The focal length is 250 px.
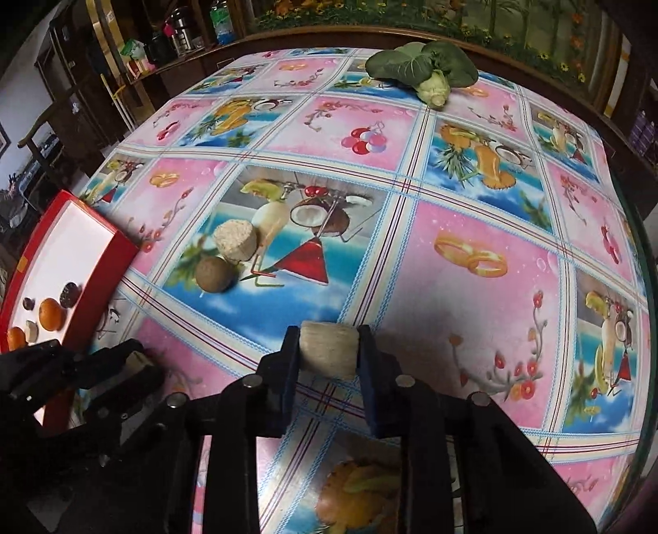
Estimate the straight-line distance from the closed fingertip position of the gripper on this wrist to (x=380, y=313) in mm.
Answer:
31

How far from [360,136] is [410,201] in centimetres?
9.2

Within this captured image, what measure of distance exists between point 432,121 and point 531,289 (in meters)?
0.195

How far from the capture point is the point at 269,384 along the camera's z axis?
0.258 ft

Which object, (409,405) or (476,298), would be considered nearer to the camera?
(409,405)

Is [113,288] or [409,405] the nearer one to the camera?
[409,405]

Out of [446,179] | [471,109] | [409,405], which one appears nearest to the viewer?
[409,405]

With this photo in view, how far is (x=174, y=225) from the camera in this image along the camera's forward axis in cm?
18.0

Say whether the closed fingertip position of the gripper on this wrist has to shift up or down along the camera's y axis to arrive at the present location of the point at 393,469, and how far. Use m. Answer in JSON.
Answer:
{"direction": "down", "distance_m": 0.061}

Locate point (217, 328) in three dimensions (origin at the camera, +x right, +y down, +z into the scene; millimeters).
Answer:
(-63, 34, 136)

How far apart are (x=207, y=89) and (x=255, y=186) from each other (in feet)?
1.110

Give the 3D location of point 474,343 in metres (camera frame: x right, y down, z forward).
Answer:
(0.082, 0.040, 0.118)

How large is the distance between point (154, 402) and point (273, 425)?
0.109 m

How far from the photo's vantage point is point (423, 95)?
0.227 metres

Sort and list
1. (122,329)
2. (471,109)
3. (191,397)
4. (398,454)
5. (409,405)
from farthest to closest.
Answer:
(471,109)
(122,329)
(191,397)
(398,454)
(409,405)

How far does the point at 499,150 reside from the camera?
0.633ft

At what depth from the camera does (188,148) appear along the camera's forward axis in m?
0.236

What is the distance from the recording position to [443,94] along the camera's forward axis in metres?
0.210

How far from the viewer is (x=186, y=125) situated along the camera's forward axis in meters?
0.274

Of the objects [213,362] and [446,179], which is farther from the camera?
[446,179]

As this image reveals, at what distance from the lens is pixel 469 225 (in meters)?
0.152

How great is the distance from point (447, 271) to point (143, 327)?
203 mm

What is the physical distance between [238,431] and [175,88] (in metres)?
1.793

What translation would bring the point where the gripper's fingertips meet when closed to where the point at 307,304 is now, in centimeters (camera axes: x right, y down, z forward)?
(-1.1, -1.8, 0.9)

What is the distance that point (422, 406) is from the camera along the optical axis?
0.065 metres

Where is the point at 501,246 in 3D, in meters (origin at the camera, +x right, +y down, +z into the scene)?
(0.120, -0.017, 0.143)

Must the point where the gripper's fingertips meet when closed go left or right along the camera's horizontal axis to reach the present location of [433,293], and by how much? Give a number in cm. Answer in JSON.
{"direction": "right", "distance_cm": 6.0}
